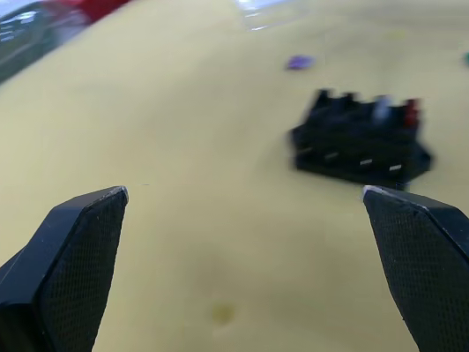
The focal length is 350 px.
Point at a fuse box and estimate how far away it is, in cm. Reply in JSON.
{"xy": [359, 141], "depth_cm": 18.6}
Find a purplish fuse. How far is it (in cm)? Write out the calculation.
Position in the image: (300, 62)
Edge pixels: (287, 62), (314, 62)
Size in the image = 314 - 287 = 27 px
Physical size ~ 2.3 cm
Depth = focal length * physical size / size in the image = 350 * 2.3 / 27 = 29.8 cm
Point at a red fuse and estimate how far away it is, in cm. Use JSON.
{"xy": [409, 110], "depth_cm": 18.3}
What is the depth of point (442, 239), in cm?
6.7
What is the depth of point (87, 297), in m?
0.072
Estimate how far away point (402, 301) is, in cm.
8.2
